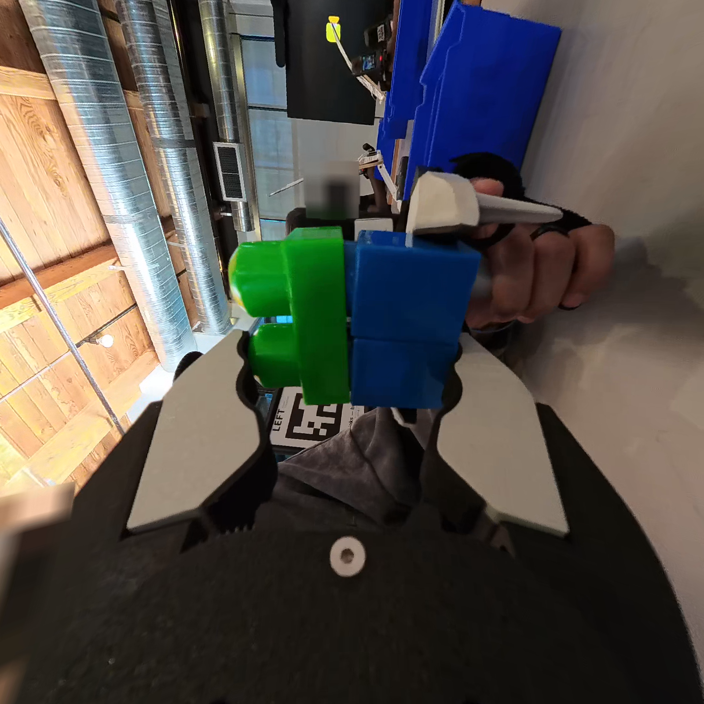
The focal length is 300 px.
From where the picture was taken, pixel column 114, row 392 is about 3.2 meters away.
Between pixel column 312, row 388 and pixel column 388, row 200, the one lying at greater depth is pixel column 388, row 200.
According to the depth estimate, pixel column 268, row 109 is 4.2 meters from the camera.
